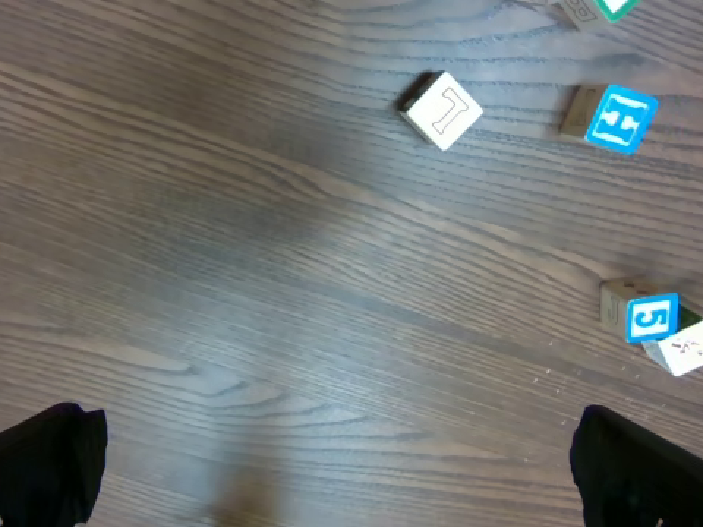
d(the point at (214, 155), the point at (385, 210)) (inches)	4.4
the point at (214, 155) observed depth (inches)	11.3
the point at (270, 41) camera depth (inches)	10.5
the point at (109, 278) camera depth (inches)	12.2
